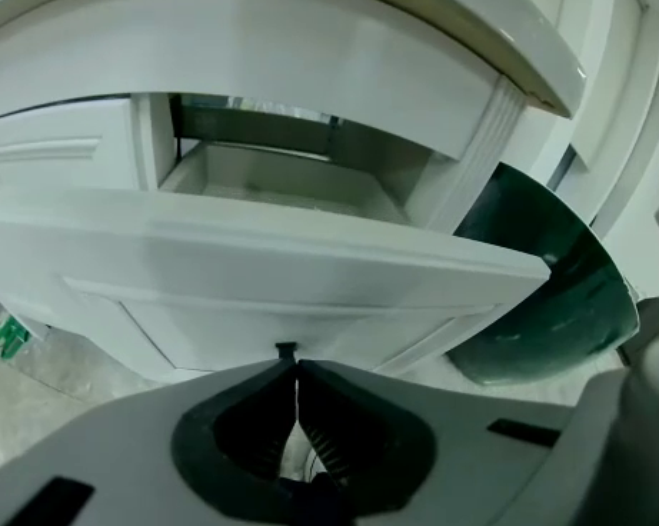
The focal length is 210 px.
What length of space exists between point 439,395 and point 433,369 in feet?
2.920

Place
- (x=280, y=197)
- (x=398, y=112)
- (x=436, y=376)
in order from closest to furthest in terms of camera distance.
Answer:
(x=398, y=112), (x=280, y=197), (x=436, y=376)

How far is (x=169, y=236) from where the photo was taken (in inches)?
2.52

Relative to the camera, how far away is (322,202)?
30.5 centimetres

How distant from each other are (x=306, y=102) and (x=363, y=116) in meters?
0.044

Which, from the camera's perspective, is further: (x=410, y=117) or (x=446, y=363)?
(x=446, y=363)

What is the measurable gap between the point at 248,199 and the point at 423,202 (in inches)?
8.43

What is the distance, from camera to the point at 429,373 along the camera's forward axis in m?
0.763

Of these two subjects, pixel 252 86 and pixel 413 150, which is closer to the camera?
pixel 252 86

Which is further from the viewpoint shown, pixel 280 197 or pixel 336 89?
pixel 280 197

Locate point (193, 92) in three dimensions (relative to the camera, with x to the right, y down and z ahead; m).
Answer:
(-0.091, -0.120, 0.106)

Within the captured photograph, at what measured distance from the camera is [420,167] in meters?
0.228

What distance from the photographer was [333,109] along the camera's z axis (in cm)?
13.7

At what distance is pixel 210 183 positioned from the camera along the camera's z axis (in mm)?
252

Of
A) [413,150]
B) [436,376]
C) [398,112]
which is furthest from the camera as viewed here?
[436,376]

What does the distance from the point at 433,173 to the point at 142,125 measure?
0.278 meters

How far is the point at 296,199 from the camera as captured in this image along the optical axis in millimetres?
290

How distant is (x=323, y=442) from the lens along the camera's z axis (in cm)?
8.9

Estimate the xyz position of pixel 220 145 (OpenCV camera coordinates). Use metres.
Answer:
(-0.133, -0.149, 0.226)

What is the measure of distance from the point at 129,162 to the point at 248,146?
148 mm

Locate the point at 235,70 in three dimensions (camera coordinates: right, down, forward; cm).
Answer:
(-5.8, -12.7, 10.3)

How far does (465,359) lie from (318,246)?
3.208ft

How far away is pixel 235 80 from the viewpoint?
4.25 inches
